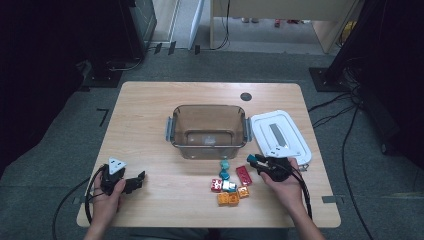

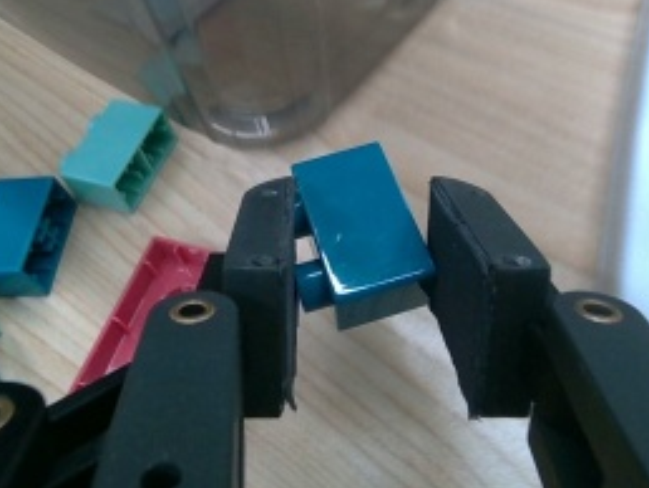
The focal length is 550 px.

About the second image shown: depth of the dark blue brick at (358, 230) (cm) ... 9.8
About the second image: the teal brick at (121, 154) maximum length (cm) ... 3.6
